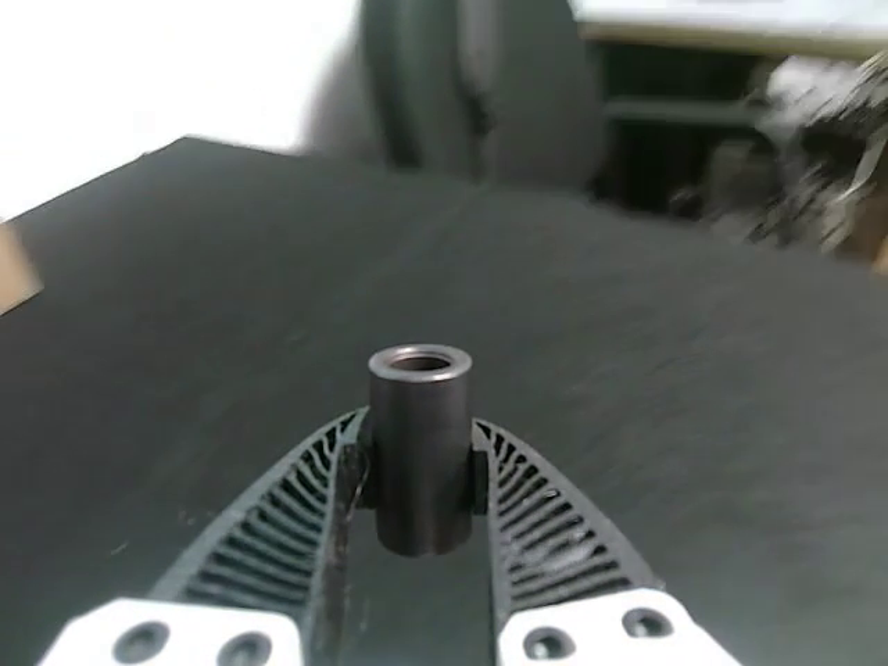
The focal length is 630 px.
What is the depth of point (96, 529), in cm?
26.1
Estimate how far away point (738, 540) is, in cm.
23.9
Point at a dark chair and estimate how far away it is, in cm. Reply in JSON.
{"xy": [472, 83], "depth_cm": 74.1}
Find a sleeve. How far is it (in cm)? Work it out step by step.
Pixel: (418, 416)
Edge pixels: (418, 344), (418, 555)
Apparent size = 555 - 344 = 211 px
Physical size: about 4.1 cm
Depth = focal length * physical size / apparent size = 630 * 4.1 / 211 = 12.2 cm
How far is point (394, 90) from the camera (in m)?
0.659
